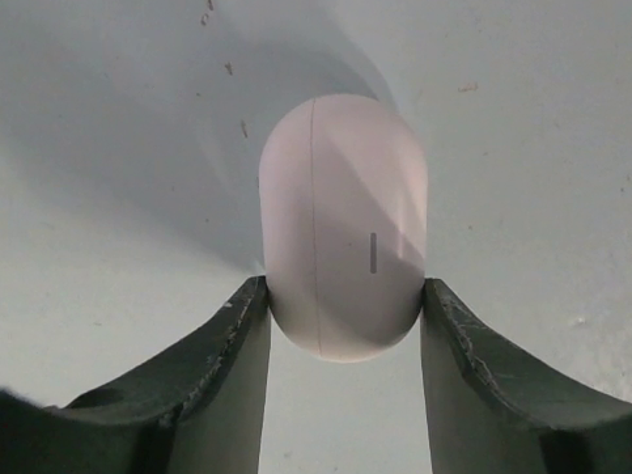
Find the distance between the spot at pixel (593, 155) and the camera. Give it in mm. It's roughly 138 mm from the lens.
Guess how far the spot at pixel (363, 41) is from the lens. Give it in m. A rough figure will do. 0.13 m or so.
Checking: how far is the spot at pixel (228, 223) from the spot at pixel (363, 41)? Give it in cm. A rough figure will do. It's about 6 cm.
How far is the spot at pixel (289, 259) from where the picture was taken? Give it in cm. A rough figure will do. 13 cm.
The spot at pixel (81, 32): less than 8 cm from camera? no
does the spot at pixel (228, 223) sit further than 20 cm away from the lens no
